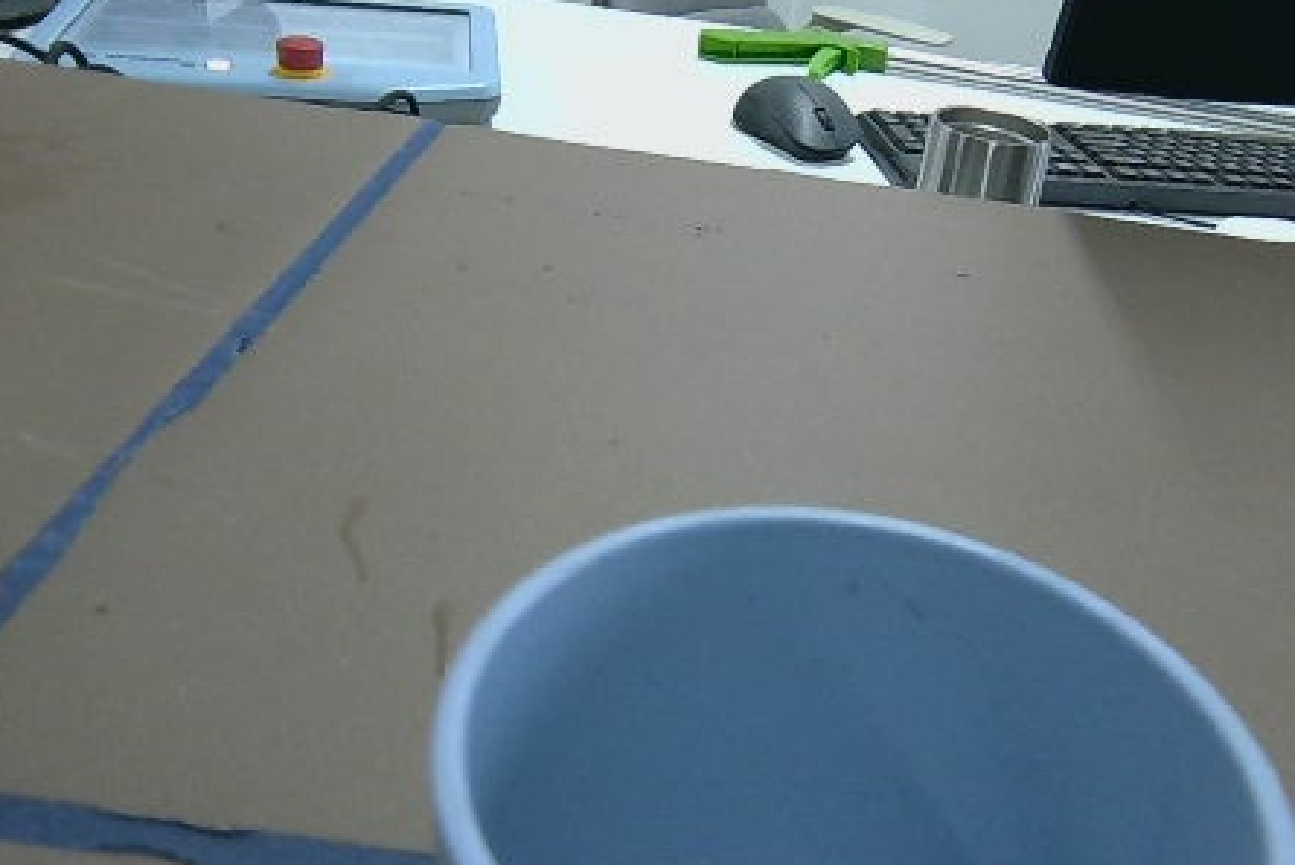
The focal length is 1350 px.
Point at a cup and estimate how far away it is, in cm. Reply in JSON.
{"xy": [845, 825], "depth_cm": 16.7}
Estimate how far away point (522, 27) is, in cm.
113.5
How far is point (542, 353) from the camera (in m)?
0.412
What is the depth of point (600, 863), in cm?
16.1
